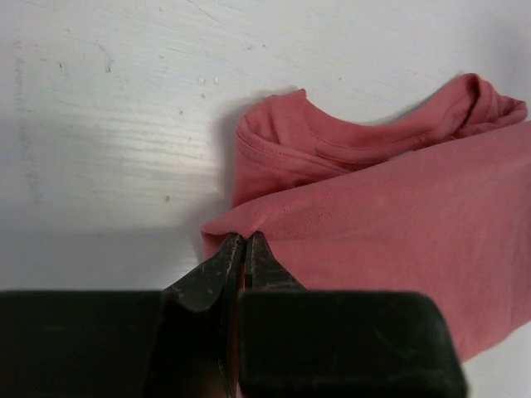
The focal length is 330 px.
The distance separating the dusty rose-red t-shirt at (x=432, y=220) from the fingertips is 15.5 centimeters.
